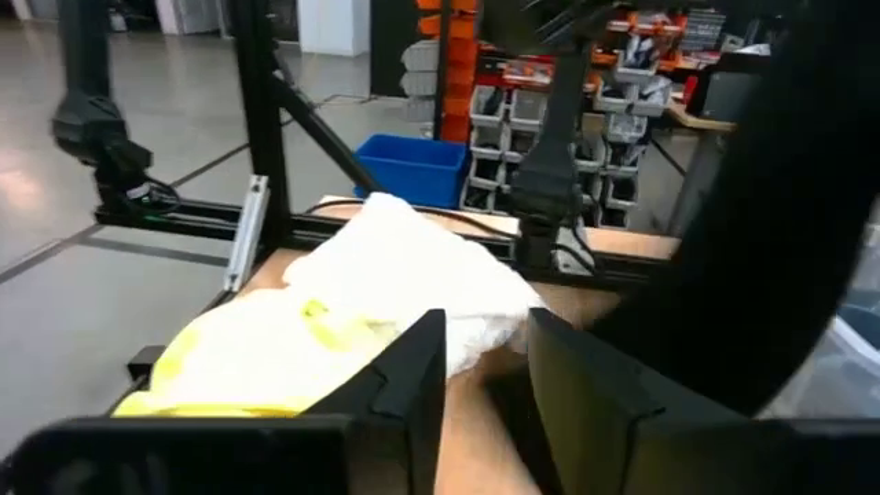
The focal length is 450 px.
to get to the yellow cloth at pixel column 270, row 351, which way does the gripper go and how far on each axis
155 millimetres to the left; 155 millimetres down; 222 millimetres forward

